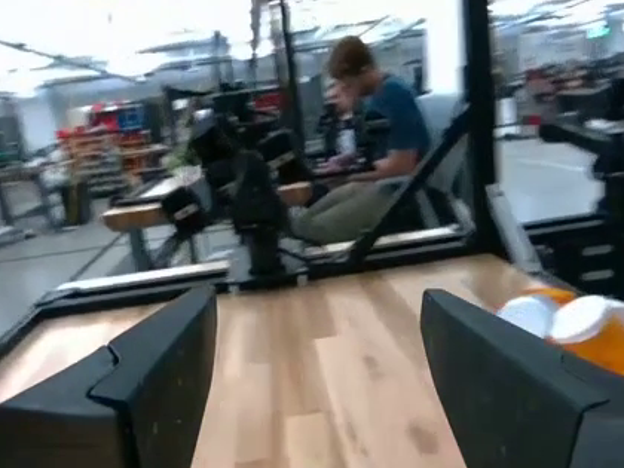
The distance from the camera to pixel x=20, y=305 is 133.1 in.
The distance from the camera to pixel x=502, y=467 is 3.1 in.
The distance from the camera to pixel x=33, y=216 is 205.9 in.
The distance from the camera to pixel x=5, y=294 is 143.8 in.
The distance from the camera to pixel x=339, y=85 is 89.4 in.
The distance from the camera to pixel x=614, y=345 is 13.8 in.
